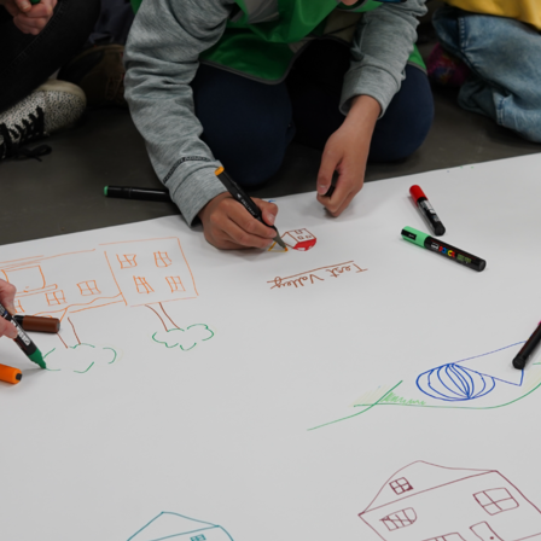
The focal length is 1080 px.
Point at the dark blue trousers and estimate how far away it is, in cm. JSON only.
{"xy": [300, 112], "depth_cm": 194.8}
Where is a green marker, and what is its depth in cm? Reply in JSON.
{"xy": [443, 249], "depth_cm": 160.2}
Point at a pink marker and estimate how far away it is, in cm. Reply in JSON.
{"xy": [537, 337], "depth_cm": 144.0}
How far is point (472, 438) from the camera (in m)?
1.317
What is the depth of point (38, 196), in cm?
176.8
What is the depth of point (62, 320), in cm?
147.4
